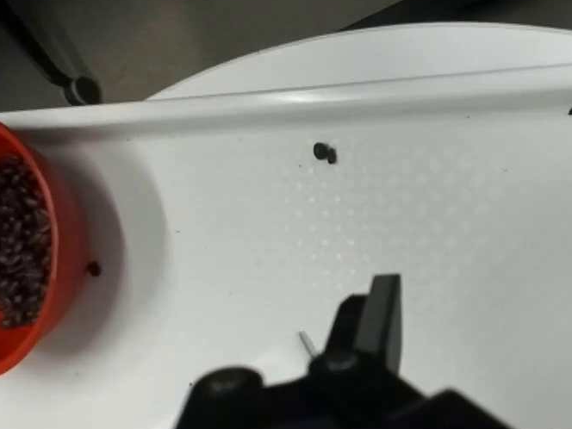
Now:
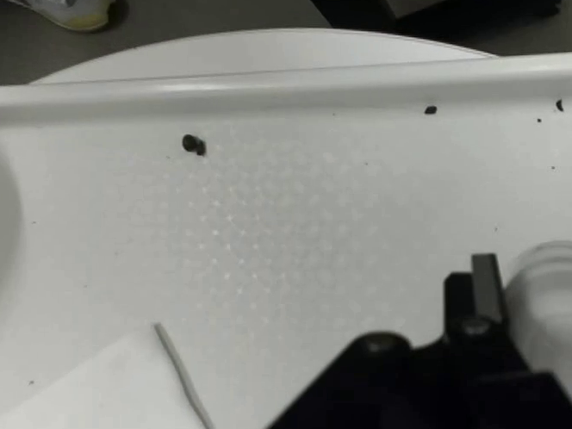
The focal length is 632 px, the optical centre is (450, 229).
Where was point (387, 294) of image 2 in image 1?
[532, 308]
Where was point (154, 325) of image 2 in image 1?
[299, 333]
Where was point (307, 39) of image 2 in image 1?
[433, 36]
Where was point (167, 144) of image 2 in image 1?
[298, 152]
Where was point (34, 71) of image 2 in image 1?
[141, 35]
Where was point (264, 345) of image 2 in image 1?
[408, 356]
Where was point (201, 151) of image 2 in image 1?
[332, 159]
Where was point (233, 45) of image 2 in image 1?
[357, 44]
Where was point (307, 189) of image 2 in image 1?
[443, 198]
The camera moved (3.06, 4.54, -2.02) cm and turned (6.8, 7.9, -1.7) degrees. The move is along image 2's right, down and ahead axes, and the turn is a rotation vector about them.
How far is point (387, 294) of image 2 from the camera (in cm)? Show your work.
In image 1: (532, 308)
Lens distortion: small
Without the rotation = (532, 308) rotated by (-6.8, -7.9, 1.7) degrees = (442, 386)
Disparity in y = 386 − 294 = 92 px
Pixels from centre = 386 − 229 = 157 px
Depth = (focal length × move down − pixels from centre × move ahead) / disparity = (632 × 4.54 − 157 × (-2.02)) / 92 = (2869.28 − (-317.14)) / 92 = 3186.42 / 92 = 34.6 cm
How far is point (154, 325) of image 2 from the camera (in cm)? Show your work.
In image 1: (299, 333)
Lens distortion: small
Without the rotation = (299, 333) rotated by (-6.8, -7.9, 1.7) degrees = (193, 412)
Disparity in y = 412 − 325 = 87 px
Pixels from centre = 412 − 229 = 183 px
Depth = (focal length × move down − pixels from centre × move ahead) / disparity = (632 × 4.54 − 183 × (-2.02)) / 87 = (2869.28 − (-369.66)) / 87 = 3238.94 / 87 = 37.2 cm
